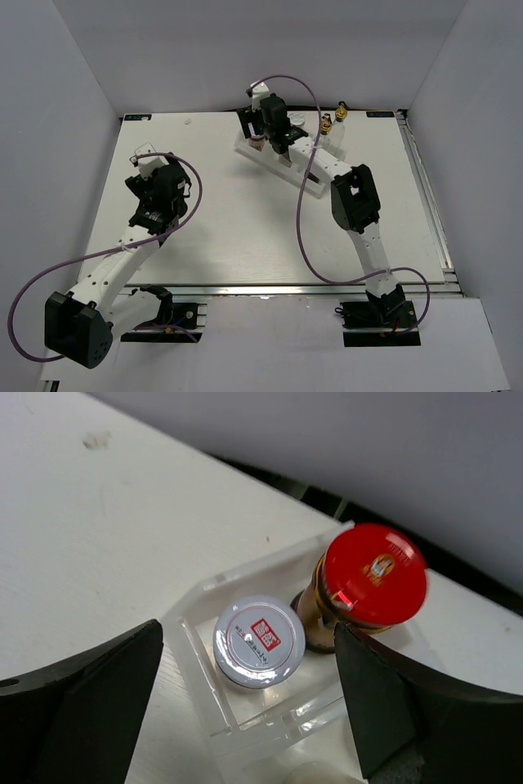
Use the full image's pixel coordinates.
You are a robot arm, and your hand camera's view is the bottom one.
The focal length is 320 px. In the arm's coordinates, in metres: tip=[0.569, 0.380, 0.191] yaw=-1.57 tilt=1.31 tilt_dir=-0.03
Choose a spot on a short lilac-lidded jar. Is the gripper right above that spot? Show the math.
Short lilac-lidded jar: pixel (258, 641)
Where the gripper would land: (242, 657)
Error right in the picture ~ 0.011 m
Error up in the picture ~ 0.011 m
Picture right, in the arm's axes = (cos(yaw), sin(yaw)) = (cos(-1.57), sin(-1.57)) = (0.001, -1.000)
Picture up, in the arm's axes = (-sin(yaw), cos(yaw)) = (1.000, 0.001)
Move = error right * picture right + error up * picture up = 0.011 * (0.001, -1.000) + 0.011 * (1.000, 0.001) = (0.011, -0.011) m
Target = tip + move = (0.569, 0.380) + (0.011, -0.011) = (0.580, 0.369) m
Length of the move = sqrt(0.011**2 + (-0.011)**2) = 0.016 m
Lined up (within 0.02 m)? 0.016 < 0.02, so yes
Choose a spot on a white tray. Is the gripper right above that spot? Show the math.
White tray: pixel (193, 606)
Where the gripper would land: (242, 657)
Error right in the picture ~ -0.038 m
Error up in the picture ~ 0.046 m
Picture right, in the arm's axes = (cos(yaw), sin(yaw)) = (cos(-1.57), sin(-1.57)) = (0.001, -1.000)
Picture up, in the arm's axes = (-sin(yaw), cos(yaw)) = (1.000, 0.001)
Move = error right * picture right + error up * picture up = -0.038 * (0.001, -1.000) + 0.046 * (1.000, 0.001) = (0.046, 0.038) m
Target = tip + move = (0.569, 0.380) + (0.046, 0.038) = (0.615, 0.418) m
Length of the move = sqrt(0.046**2 + 0.038**2) = 0.060 m
Lined up (within 0.02 m)? 0.060 >= 0.02, so no
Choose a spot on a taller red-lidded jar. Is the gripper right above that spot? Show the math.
Taller red-lidded jar: pixel (371, 576)
Where the gripper would land: (242, 657)
Error right in the picture ~ 0.073 m
Error up in the picture ~ 0.041 m
Picture right, in the arm's axes = (cos(yaw), sin(yaw)) = (cos(-1.57), sin(-1.57)) = (0.001, -1.000)
Picture up, in the arm's axes = (-sin(yaw), cos(yaw)) = (1.000, 0.001)
Move = error right * picture right + error up * picture up = 0.073 * (0.001, -1.000) + 0.041 * (1.000, 0.001) = (0.041, -0.073) m
Target = tip + move = (0.569, 0.380) + (0.041, -0.073) = (0.610, 0.307) m
Length of the move = sqrt(0.041**2 + (-0.073)**2) = 0.084 m
Lined up (within 0.02 m)? 0.084 >= 0.02, so no
